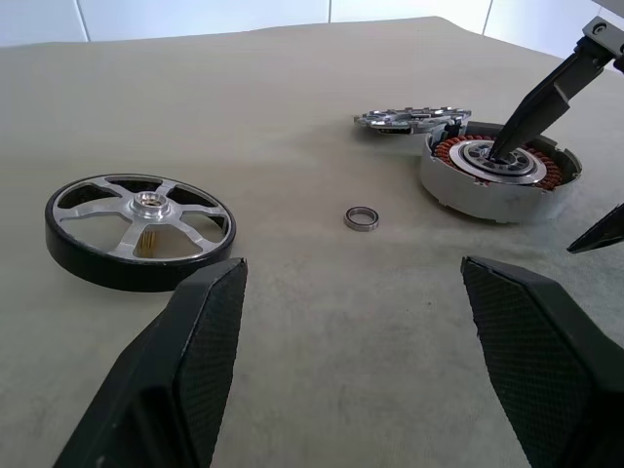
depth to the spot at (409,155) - 30.2 cm.
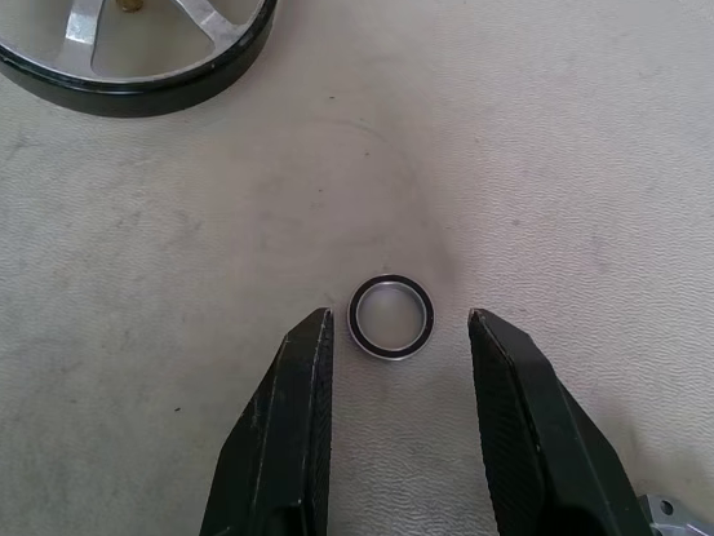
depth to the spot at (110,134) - 12.6 cm.
